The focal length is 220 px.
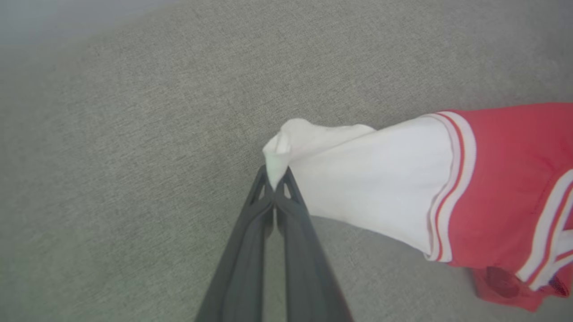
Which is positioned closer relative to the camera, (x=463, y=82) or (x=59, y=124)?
(x=59, y=124)

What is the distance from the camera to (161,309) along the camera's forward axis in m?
0.132

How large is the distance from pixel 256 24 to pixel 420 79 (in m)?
0.158

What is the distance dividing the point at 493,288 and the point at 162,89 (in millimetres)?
297

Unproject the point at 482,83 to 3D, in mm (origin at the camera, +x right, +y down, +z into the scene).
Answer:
(195, -70, 207)

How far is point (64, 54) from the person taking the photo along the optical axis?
17.7 cm

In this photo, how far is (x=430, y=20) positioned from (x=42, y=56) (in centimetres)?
36.9

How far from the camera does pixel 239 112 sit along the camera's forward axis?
0.557 feet

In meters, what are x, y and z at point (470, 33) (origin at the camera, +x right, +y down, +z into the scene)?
(0.199, -0.130, 0.224)

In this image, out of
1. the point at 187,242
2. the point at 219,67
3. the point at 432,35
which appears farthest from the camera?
the point at 432,35

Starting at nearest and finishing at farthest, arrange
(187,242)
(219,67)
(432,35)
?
(187,242) < (219,67) < (432,35)

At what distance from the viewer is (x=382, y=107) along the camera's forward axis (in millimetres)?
185

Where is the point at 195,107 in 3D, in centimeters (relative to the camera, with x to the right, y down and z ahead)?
(-6.8, -3.6, 16.8)

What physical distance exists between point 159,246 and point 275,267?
0.077 m

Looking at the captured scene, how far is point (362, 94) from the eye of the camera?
0.186 metres

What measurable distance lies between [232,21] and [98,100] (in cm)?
12.9

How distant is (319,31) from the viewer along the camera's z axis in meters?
0.201

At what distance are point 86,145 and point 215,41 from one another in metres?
0.129

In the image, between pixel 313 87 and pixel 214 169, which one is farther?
pixel 313 87

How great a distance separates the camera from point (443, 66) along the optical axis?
0.205 meters

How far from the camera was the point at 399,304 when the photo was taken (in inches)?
5.95

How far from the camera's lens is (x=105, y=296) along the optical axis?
130 millimetres

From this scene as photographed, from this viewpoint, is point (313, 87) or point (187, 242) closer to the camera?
point (187, 242)
